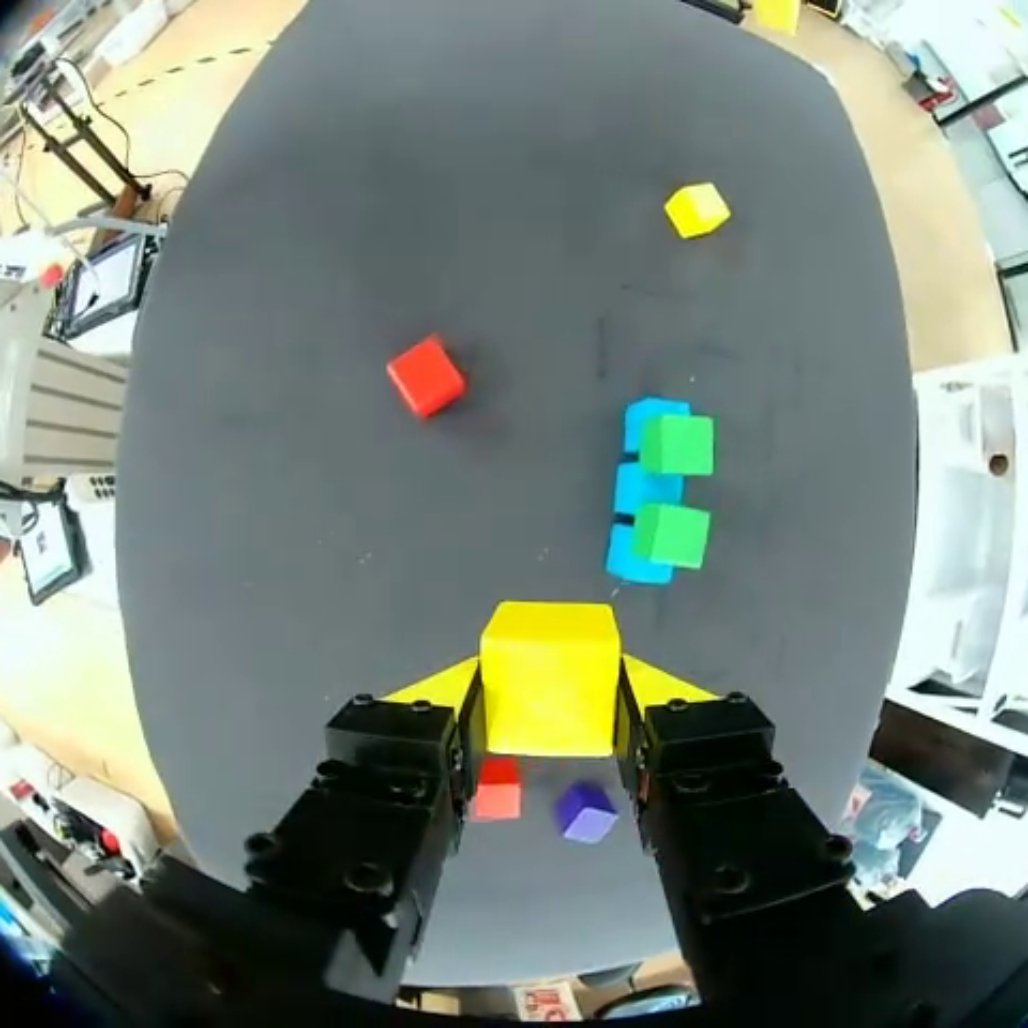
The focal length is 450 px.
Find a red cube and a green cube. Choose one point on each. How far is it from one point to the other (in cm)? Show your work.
Red cube: pixel (427, 375), depth ≈ 21.8 cm
Green cube: pixel (669, 534), depth ≈ 22.2 cm
Gap across the image ≈ 14.7 cm
Depth gap = 22.2 - 21.8 = 0.4 cm
Straight-line distance = √(gap across the image² + depth gap²) = √(14.7² + 0.4²) = 14.7 cm
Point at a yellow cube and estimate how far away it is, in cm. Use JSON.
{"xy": [697, 208], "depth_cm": 25.7}
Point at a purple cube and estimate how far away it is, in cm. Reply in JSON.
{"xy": [587, 814], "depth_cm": 24.7}
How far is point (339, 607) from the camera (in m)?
0.238
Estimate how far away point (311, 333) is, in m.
0.228
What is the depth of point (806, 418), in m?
0.315
